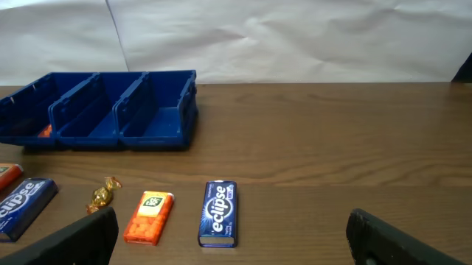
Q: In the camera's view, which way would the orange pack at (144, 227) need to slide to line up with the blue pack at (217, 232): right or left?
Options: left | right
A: right
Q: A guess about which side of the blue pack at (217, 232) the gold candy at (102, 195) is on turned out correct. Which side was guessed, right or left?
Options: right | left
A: left
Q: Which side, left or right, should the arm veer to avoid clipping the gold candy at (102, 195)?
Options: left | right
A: right
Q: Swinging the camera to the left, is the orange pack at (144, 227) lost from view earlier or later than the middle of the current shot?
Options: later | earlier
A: later
